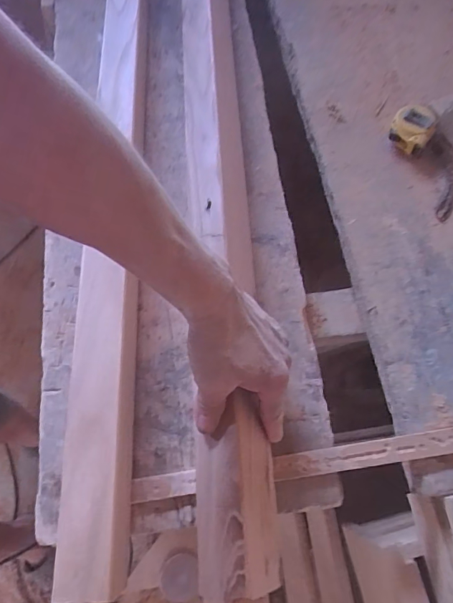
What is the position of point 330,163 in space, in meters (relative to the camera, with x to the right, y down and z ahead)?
(0.141, -0.188, 0.581)

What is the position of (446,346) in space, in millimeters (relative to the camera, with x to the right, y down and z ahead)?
(244, 50, 475)

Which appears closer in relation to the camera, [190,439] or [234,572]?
[234,572]

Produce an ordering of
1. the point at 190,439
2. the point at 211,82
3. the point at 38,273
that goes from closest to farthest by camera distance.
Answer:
the point at 190,439 < the point at 211,82 < the point at 38,273

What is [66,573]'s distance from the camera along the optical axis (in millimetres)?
337

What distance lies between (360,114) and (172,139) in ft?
0.878

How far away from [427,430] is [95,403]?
332 millimetres

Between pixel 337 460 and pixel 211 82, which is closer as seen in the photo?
pixel 337 460

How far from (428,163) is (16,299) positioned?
110.2 centimetres

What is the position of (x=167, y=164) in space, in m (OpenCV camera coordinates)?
(-0.080, -0.185, 0.576)

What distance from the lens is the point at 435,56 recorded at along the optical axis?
64.7 centimetres

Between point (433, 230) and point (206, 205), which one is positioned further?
point (433, 230)

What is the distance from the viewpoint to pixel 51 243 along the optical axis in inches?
20.72

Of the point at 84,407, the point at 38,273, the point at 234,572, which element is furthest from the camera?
the point at 38,273

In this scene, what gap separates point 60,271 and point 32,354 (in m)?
0.720

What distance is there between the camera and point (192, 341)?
13.38 inches

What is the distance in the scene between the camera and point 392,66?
2.125 ft

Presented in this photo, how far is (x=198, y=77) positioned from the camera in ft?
1.730

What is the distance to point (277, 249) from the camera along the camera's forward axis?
52.4 cm

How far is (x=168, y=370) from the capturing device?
465mm

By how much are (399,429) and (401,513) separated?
0.186 m

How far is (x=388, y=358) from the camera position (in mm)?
471

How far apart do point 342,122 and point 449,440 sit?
0.435m
